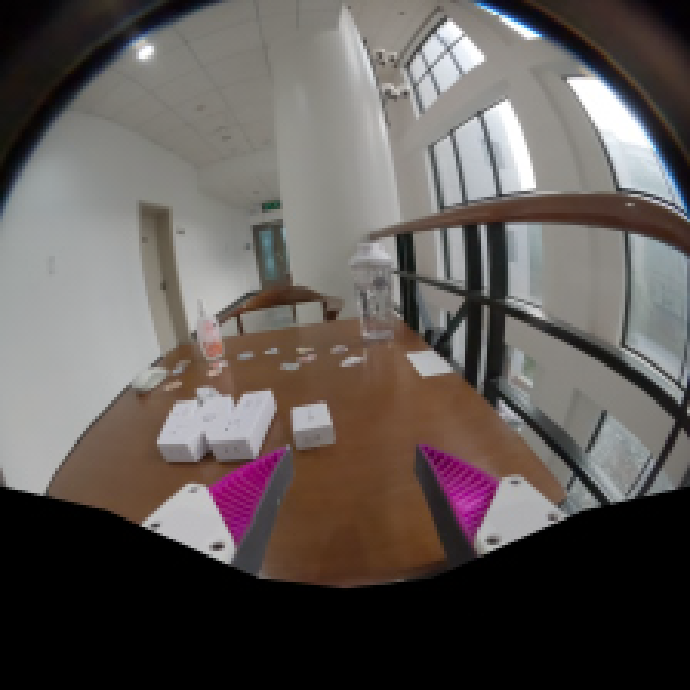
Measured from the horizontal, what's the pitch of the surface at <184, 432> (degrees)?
2
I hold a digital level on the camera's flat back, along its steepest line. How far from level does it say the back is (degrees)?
70
